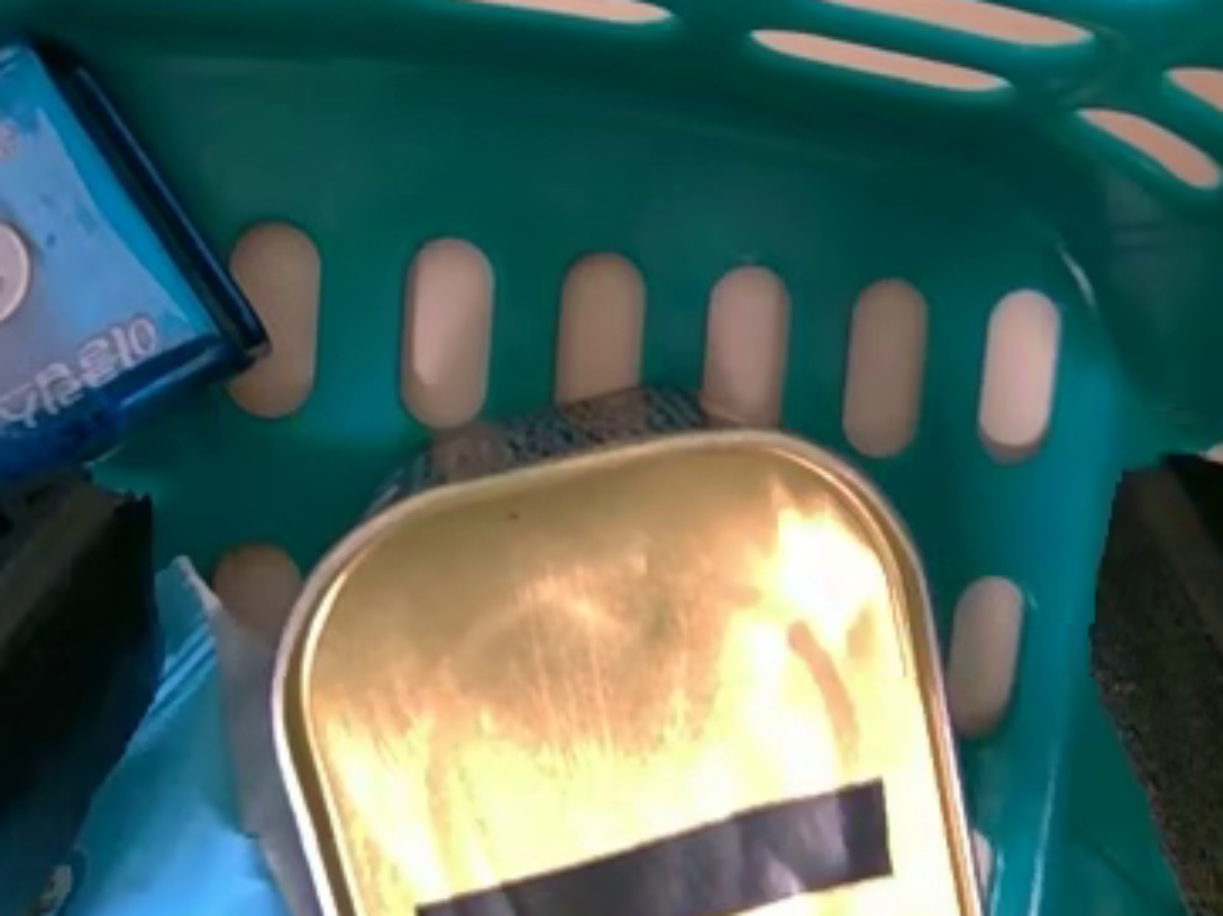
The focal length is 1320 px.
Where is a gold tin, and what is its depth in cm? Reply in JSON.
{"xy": [618, 735], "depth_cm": 10.7}
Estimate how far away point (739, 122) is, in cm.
15.6
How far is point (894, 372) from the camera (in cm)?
16.6
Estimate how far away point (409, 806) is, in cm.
10.4
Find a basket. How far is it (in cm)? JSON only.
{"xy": [847, 28], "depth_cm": 11.9}
